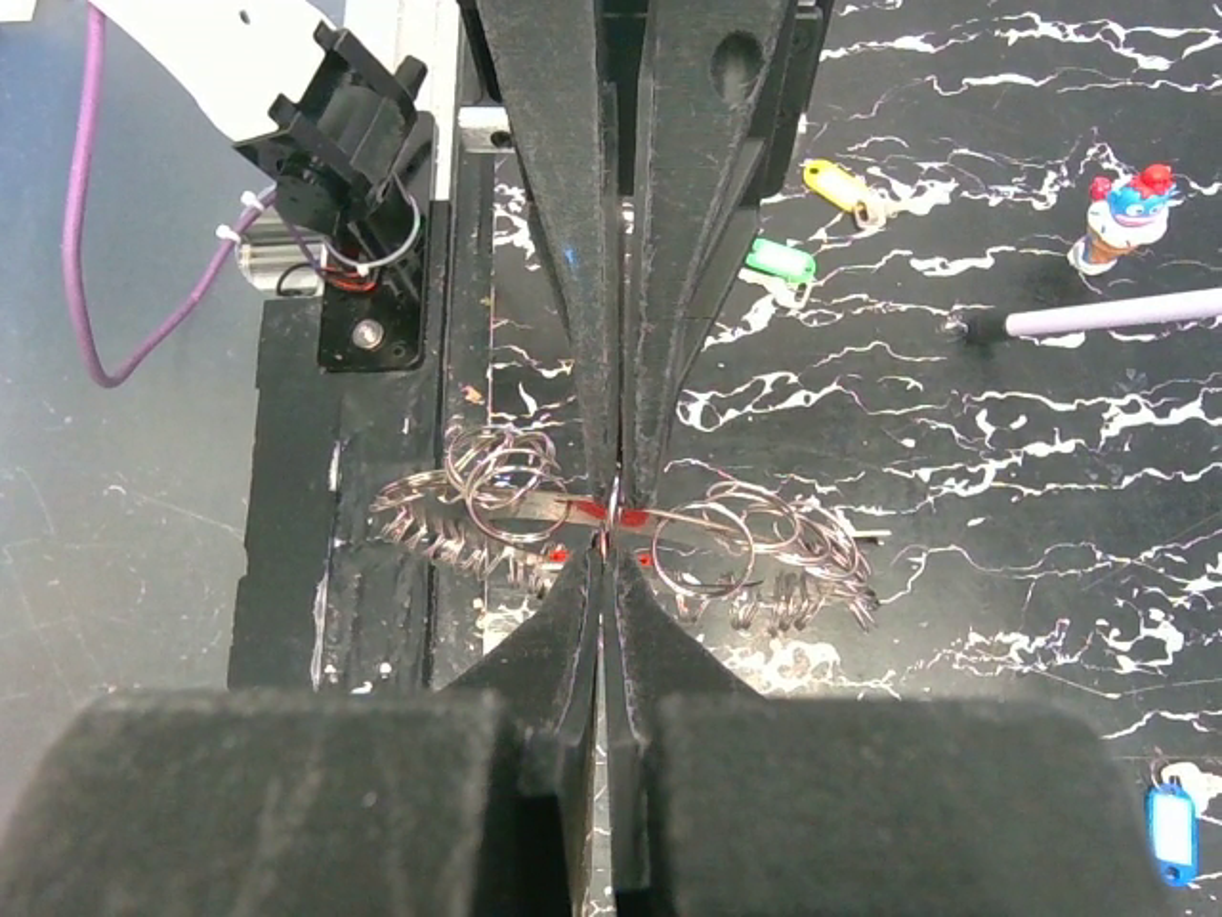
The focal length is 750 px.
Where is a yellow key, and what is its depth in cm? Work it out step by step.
Pixel: (825, 176)
Edge pixels: (807, 166), (863, 202)
Apparent size = sqrt((863 - 807)^2 + (202 - 166)^2) = 67 px
True size: about 4.5 cm
Distance from the camera = focal length * true size / apparent size = 750 * 4.5 / 67 = 50.4 cm
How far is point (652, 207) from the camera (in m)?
0.123
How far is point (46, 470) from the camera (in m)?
0.488
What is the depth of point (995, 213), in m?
0.491
